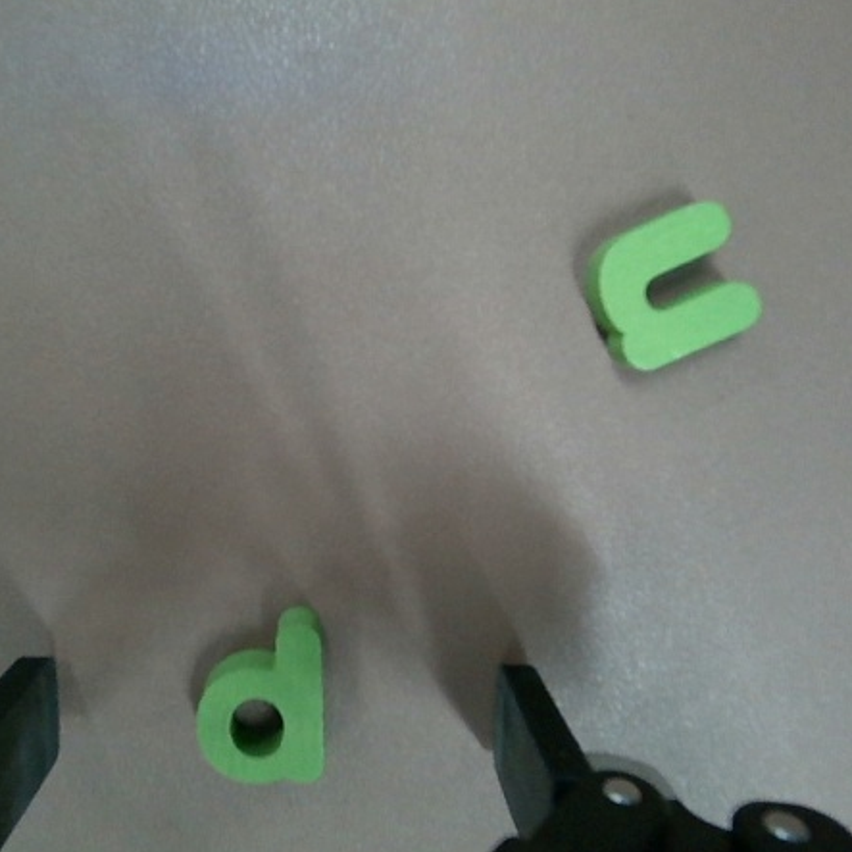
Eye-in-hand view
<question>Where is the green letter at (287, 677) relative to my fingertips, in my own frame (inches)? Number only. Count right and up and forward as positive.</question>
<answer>(+0.1, +0.6, -0.9)</answer>
